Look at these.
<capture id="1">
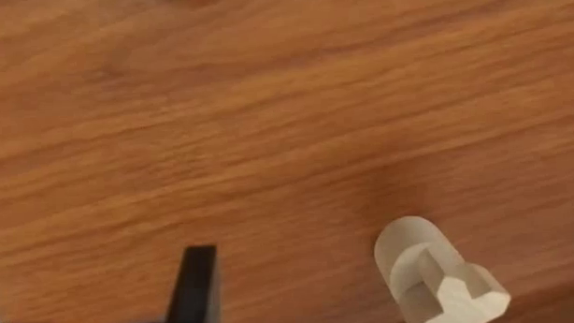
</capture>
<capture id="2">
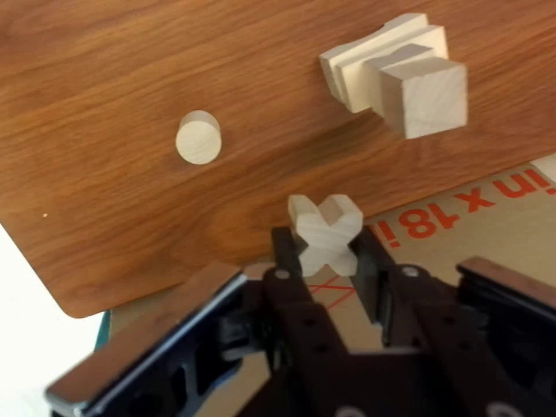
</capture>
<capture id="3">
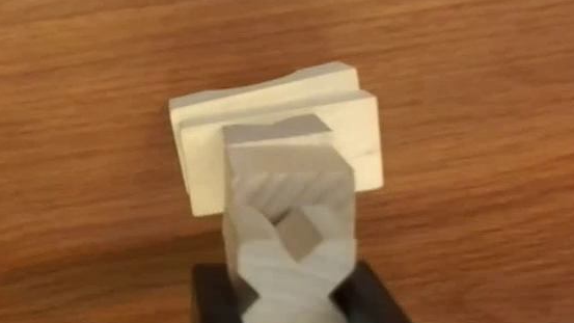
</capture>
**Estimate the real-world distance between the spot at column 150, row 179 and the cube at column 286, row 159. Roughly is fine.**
Close to 4 inches.

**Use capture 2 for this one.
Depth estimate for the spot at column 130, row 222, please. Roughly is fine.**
Maybe 13 inches.

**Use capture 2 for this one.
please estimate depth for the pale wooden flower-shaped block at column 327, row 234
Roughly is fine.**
Estimated at 6 inches.

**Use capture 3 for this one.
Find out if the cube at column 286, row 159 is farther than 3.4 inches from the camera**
yes

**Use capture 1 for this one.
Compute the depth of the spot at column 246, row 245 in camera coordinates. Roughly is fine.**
Depth: 11 inches.

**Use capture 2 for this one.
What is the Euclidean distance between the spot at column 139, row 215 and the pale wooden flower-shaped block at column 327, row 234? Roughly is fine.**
My estimate is 8 inches.

